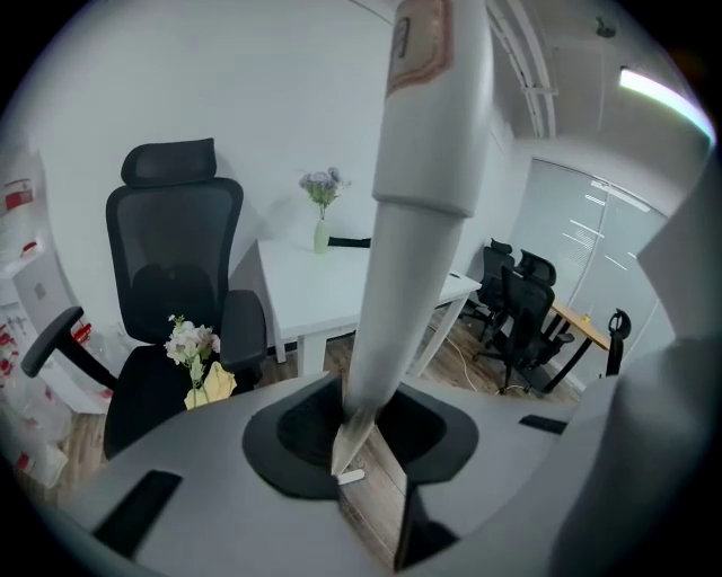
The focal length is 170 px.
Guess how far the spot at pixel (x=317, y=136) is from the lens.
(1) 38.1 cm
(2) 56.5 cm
2
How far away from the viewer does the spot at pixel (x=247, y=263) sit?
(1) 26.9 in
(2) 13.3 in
1
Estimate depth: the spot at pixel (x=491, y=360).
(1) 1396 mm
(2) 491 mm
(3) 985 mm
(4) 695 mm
1
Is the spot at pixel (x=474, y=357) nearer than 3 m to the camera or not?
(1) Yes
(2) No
1
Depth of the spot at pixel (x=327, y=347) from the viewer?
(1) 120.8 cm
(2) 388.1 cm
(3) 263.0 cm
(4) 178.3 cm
1
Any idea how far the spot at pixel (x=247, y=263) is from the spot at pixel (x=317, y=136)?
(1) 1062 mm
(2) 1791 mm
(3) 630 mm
3
